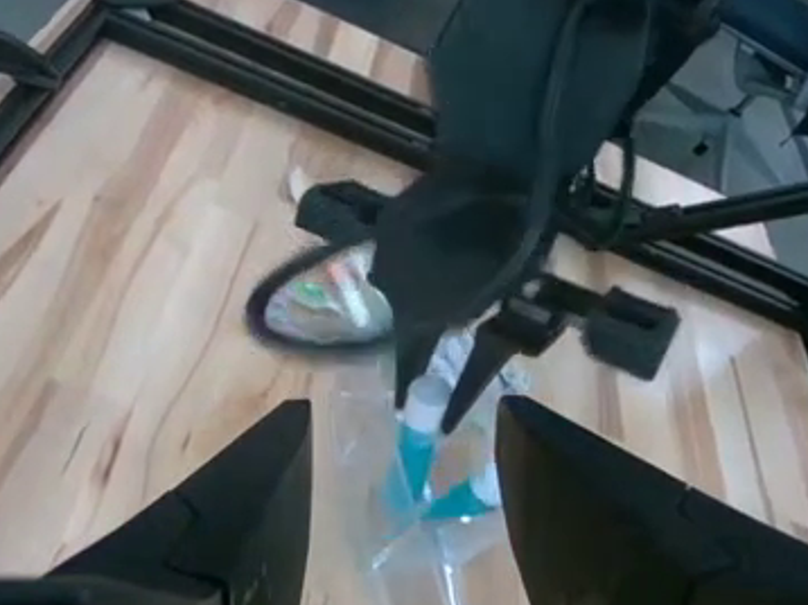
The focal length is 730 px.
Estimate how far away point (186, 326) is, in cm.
47.1
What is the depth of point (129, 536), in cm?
6.5
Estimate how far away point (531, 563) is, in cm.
9.1
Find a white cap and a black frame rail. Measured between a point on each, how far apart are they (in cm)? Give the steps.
White cap: at (427, 393), depth ≈ 36.5 cm
Black frame rail: at (138, 16), depth ≈ 61.9 cm
Difference in the image plane ≈ 35.9 cm
Depth difference = 61.9 - 36.5 = 25.4 cm
Straight-line distance = √(difference in the image plane² + depth difference²) = √(35.9² + 25.4²) = 44.0 cm
